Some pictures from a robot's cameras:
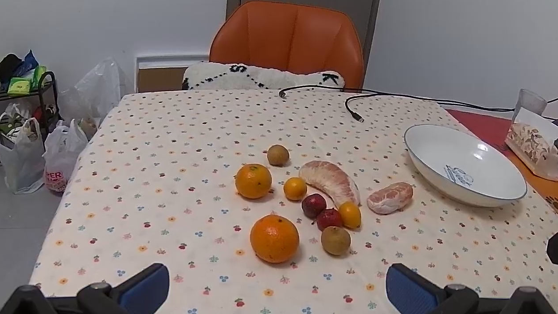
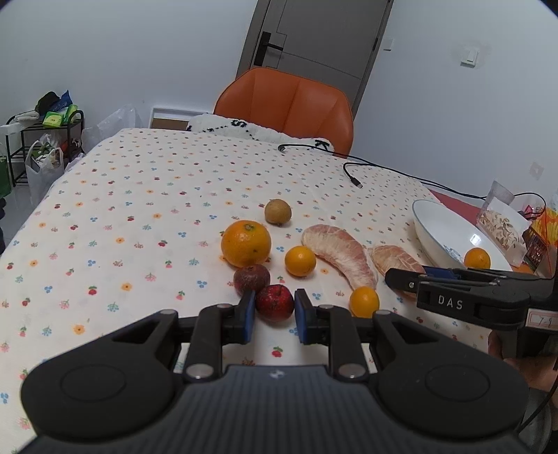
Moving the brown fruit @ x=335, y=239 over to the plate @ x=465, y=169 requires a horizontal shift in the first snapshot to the right.
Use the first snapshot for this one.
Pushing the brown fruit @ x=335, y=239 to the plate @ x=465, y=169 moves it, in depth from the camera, farther
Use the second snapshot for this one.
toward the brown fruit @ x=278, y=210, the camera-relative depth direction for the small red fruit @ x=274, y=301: farther
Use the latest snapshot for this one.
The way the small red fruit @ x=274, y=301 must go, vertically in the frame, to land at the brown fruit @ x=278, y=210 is up.
